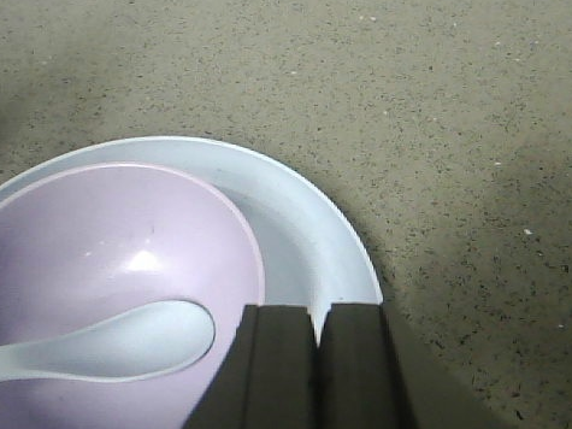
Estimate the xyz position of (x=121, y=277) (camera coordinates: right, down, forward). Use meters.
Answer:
(-0.081, 0.031, 0.302)

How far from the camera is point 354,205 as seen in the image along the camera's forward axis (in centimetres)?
34.2

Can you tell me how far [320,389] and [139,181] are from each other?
213 mm

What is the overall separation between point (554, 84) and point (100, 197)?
0.981ft

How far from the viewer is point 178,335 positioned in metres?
0.284

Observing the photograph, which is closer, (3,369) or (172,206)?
(3,369)

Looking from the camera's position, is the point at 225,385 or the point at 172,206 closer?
the point at 225,385

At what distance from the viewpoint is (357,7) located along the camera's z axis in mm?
444

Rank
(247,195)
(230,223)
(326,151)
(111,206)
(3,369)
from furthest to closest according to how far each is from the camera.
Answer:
(326,151), (247,195), (111,206), (230,223), (3,369)

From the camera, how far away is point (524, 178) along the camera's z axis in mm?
351

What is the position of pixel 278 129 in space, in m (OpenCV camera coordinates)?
(-0.004, -0.054, 0.376)

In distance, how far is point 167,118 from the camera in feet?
1.258

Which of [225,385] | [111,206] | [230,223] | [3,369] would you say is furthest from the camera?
[111,206]

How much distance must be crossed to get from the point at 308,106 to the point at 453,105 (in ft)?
0.311

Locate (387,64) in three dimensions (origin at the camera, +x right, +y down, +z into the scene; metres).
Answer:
(0.070, -0.104, 0.409)

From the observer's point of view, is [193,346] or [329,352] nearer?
[329,352]

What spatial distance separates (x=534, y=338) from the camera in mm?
297

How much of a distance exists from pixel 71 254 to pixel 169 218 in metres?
0.050

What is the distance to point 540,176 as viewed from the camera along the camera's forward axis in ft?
1.156

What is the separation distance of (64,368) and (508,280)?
218mm

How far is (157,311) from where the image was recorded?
290mm

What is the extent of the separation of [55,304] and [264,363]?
22.7 cm

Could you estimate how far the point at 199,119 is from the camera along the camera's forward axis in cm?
38.2
